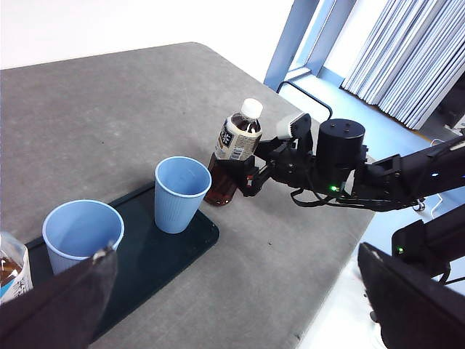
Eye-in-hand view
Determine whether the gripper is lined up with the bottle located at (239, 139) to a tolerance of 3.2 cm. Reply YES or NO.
NO
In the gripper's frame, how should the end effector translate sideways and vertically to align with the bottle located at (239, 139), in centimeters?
Go 0.1 cm right and 5.9 cm down.
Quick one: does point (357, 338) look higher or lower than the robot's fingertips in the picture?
In the picture, point (357, 338) appears lower than the robot's fingertips.
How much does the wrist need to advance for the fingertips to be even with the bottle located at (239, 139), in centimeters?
40.5 cm in the pointing direction.
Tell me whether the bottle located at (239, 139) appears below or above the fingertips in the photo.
In the photo, the bottle located at (239, 139) is above the fingertips.
